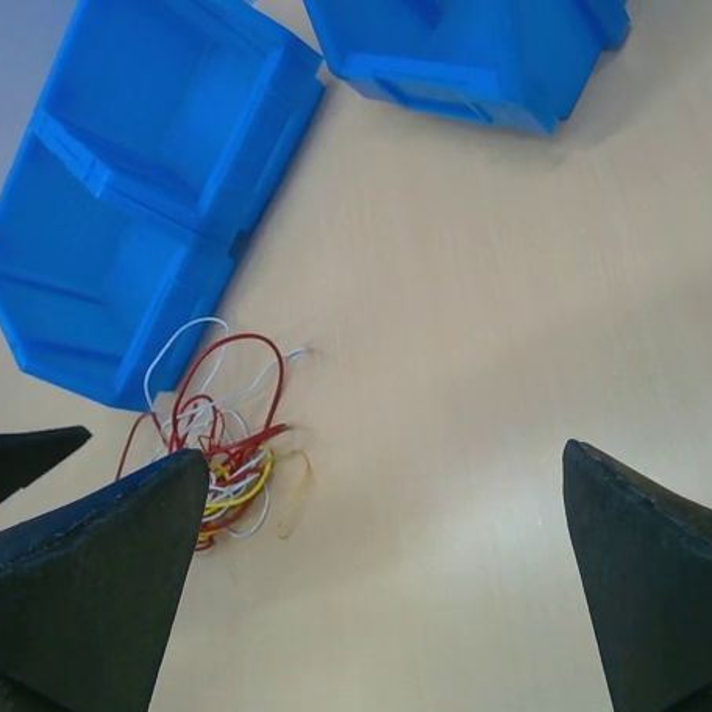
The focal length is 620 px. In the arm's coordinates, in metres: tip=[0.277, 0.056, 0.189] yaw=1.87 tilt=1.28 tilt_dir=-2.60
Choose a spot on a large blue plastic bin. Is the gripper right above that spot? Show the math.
Large blue plastic bin: pixel (506, 63)
Where the gripper would land: (633, 510)
Error right in the image ~ 0.000 m
Error up in the image ~ 0.184 m
Image right, in the arm's axes = (cos(yaw), sin(yaw)) = (cos(1.87), sin(1.87)) = (-0.295, 0.956)
Image up, in the arm's axes = (-sin(yaw), cos(yaw)) = (-0.956, -0.295)
Move = error right * image right + error up * image up = 0.000 * (-0.295, 0.956) + 0.184 * (-0.956, -0.295) = (-0.176, -0.054) m
New position = tip + move = (0.277, 0.056) + (-0.176, -0.054) = (0.101, 0.002) m
Length of the move = sqrt((-0.176)**2 + (-0.054)**2) = 0.184 m
Lined up (within 0.02 m)? 0.184 >= 0.02, so no
